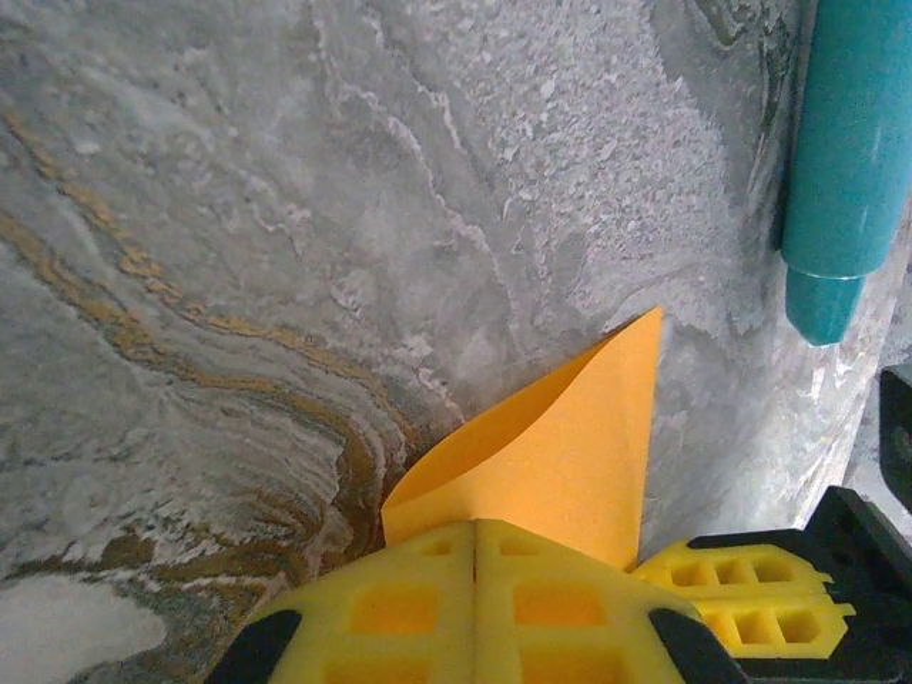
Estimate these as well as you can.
Prompt: how far is the paper at (570, 456) off the gripper centerline, left or right, in cm? A rough figure will do. Use signs: + is left.
Response: -2

Prompt: Measured only along the gripper's pointing direction, how far away from the fingertips is the paper at (570, 456), in cm? A rough figure will do.
Response: 4

